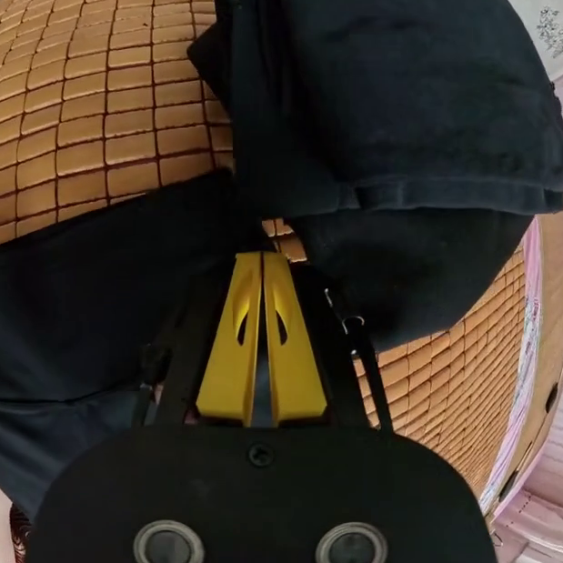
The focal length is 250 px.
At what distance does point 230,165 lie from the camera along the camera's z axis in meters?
0.188

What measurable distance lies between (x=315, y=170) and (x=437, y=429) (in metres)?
0.426

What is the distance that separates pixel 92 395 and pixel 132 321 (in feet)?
0.251

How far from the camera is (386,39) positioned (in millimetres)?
70

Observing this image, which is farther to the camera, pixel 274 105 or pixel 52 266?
pixel 52 266

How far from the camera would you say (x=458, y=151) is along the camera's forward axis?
91 millimetres

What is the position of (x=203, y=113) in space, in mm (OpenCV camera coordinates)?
(-64, -139, 176)

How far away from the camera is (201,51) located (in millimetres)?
118

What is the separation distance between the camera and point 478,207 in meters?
0.116

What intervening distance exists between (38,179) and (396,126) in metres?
0.243

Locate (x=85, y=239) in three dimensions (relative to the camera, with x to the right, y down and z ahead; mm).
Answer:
(-144, -27, 150)

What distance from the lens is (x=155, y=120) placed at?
16.3 centimetres

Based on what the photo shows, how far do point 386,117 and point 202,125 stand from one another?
0.519ft

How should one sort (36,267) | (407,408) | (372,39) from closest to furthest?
1. (372,39)
2. (36,267)
3. (407,408)

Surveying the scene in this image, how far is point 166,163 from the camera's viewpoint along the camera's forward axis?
0.170 m

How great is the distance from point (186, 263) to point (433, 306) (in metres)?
0.170

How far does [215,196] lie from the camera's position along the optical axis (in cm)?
18.1

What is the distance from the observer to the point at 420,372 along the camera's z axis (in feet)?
0.927

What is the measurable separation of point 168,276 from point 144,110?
139 mm

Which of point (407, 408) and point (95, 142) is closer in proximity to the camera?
point (95, 142)

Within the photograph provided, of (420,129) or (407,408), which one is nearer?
(420,129)

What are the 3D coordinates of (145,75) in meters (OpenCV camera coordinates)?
(-0.116, -0.176, 0.154)

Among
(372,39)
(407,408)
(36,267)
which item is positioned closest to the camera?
(372,39)
